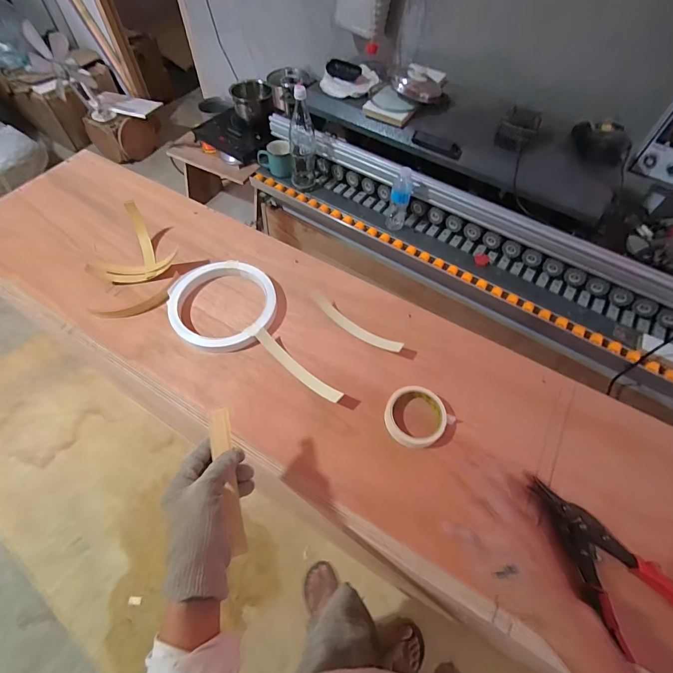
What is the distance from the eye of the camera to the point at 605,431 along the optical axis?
58.4 centimetres

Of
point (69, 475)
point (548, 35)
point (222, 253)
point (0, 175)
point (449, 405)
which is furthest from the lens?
point (0, 175)

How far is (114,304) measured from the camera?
69.9cm

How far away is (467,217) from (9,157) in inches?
91.03

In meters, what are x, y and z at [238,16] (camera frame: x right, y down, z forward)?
(-0.422, -1.384, 1.552)

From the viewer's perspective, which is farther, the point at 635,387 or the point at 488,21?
the point at 488,21

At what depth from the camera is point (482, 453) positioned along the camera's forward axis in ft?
1.878

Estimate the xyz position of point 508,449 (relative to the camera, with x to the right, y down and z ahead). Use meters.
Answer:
(0.274, 0.180, 0.573)

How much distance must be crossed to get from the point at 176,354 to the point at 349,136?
94.7cm

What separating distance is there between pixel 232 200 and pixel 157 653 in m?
2.191

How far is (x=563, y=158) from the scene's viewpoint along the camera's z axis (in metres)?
1.003

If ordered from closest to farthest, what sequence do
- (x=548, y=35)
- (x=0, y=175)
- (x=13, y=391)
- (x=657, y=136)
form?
(x=657, y=136), (x=548, y=35), (x=13, y=391), (x=0, y=175)

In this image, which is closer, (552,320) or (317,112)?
(552,320)

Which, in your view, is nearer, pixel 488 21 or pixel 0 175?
pixel 488 21

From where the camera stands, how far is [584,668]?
12.44 inches

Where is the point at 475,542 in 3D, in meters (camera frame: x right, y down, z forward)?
(0.152, 0.226, 0.393)

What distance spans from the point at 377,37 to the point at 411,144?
625mm

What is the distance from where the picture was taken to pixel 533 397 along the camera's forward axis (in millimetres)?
609

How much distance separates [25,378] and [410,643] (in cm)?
182.7

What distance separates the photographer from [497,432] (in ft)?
1.917

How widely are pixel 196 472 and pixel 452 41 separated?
167.5cm

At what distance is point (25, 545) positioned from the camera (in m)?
1.232

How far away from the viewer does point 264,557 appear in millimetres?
1270
